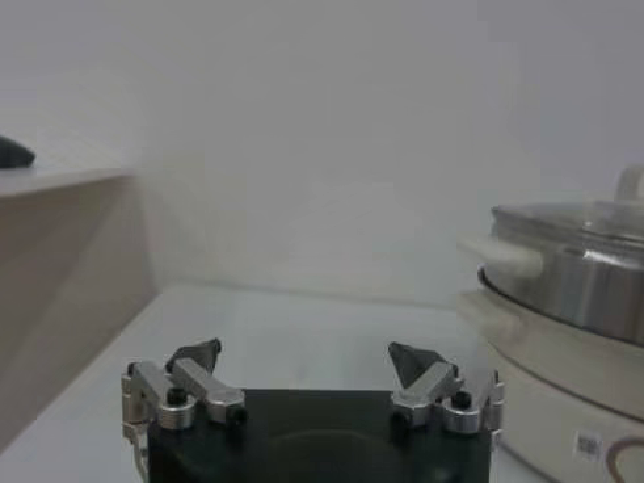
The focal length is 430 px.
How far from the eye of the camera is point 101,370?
1.599 ft

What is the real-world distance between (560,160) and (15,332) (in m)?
1.05

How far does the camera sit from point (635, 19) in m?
0.71

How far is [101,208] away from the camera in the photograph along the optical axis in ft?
2.41

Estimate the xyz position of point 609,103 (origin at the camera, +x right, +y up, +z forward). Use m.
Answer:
(0.472, 0.228, 0.743)

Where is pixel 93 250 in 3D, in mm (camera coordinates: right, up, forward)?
(-417, -16, 756)

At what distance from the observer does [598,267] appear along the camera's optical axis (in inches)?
13.37

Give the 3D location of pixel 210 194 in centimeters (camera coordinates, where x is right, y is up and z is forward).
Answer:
(-19.5, 8.1, 74.1)

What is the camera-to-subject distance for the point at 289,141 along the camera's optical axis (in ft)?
2.38

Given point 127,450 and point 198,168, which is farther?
point 198,168

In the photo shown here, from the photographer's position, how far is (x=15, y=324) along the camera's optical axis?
786mm

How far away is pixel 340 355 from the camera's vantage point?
588mm

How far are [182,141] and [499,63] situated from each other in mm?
532

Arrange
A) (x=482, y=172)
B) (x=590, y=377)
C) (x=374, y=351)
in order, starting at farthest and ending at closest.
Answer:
(x=482, y=172) → (x=374, y=351) → (x=590, y=377)

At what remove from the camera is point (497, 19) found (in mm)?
700

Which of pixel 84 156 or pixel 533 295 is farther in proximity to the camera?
pixel 84 156

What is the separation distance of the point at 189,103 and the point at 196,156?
8.8 cm

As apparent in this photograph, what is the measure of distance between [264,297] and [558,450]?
49.1 cm

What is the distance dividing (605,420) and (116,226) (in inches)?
28.70

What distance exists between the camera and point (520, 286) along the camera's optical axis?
0.40 m

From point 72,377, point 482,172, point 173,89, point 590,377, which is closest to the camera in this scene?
point 590,377

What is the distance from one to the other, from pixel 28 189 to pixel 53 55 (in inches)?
13.74

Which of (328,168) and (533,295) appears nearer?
(533,295)
